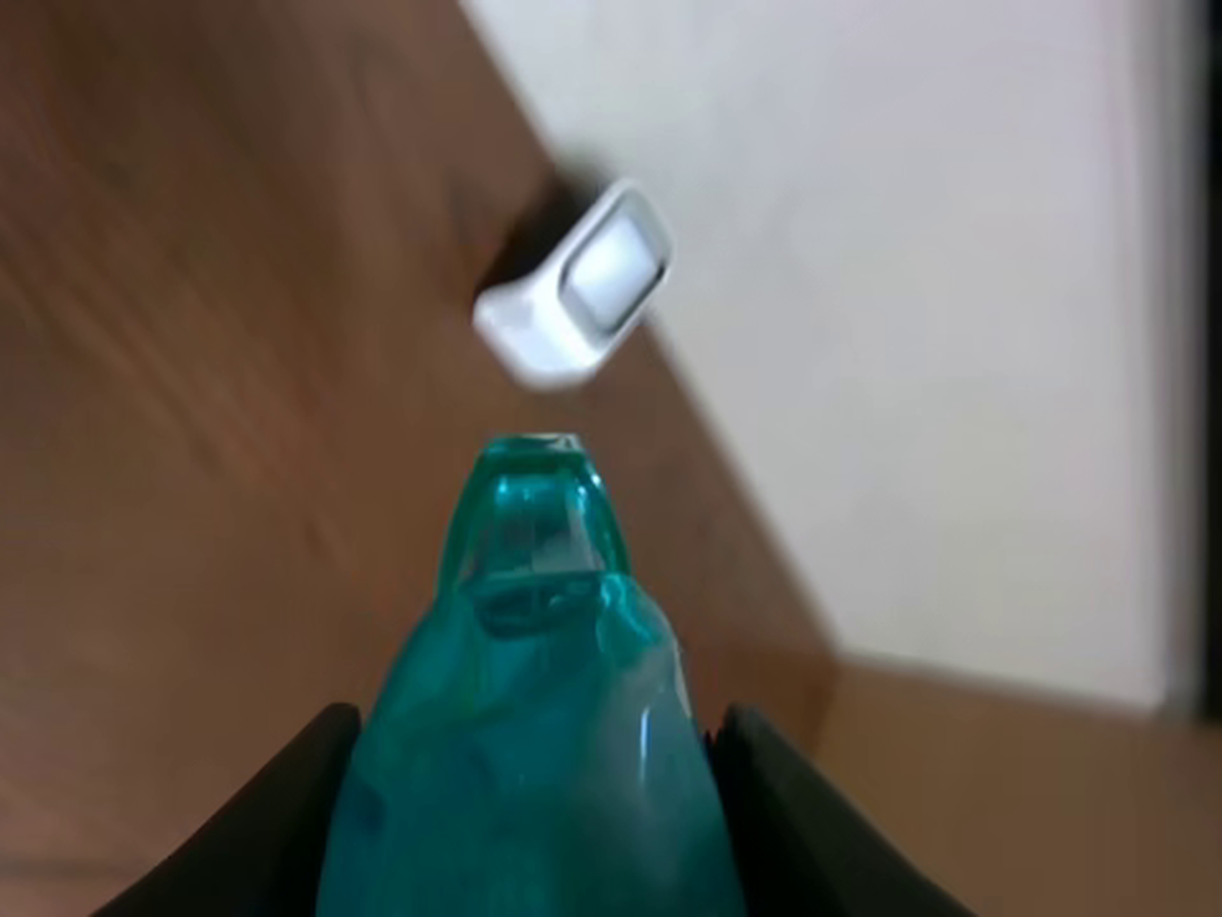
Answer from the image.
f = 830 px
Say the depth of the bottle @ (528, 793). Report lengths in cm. Estimated at 7.2 cm.
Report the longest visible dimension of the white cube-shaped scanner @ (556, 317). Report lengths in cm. About 14.3 cm, I think.
